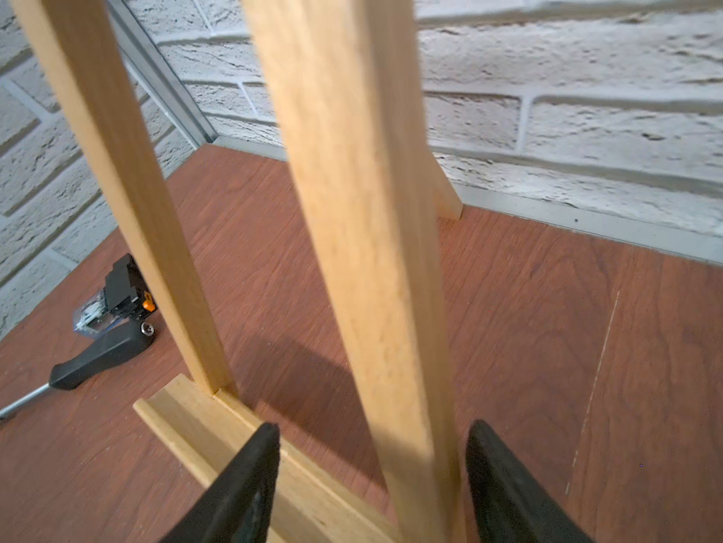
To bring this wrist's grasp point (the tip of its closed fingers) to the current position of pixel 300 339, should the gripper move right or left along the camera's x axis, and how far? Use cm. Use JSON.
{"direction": "left", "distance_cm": 5.3}

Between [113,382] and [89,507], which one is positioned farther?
[113,382]

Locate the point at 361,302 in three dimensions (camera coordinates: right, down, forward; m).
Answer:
(0.000, 0.006, 0.061)

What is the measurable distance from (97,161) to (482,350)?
0.700 ft

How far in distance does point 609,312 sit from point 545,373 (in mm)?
57

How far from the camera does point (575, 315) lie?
0.19 metres

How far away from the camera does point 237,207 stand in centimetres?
36.1

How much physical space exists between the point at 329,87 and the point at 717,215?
0.29 m

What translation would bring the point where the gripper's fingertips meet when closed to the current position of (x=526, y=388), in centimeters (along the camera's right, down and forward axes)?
(9.2, 1.5, 8.0)

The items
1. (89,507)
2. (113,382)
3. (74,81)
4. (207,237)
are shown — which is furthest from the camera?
(207,237)

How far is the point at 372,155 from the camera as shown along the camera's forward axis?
46mm

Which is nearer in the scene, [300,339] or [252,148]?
[300,339]

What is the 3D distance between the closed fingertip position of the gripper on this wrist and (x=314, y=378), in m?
0.13

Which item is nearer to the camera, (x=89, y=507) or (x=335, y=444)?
(x=335, y=444)

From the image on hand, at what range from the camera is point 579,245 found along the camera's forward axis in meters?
0.21

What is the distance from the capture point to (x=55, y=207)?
434 millimetres

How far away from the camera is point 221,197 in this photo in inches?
14.89

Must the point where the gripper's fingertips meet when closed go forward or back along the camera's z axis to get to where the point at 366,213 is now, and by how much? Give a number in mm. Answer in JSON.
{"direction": "back", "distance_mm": 45}

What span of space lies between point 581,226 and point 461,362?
148 millimetres

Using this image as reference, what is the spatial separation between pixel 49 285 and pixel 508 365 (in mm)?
572

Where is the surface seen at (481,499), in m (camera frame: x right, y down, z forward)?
(0.034, 0.059, 0.084)

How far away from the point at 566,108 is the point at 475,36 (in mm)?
77

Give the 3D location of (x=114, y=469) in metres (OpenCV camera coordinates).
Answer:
(-0.182, 0.136, 0.236)

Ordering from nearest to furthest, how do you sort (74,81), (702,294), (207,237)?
(74,81), (702,294), (207,237)

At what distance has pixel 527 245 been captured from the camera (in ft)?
0.73

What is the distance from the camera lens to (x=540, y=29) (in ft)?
0.59

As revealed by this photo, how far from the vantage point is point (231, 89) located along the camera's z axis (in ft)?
1.30
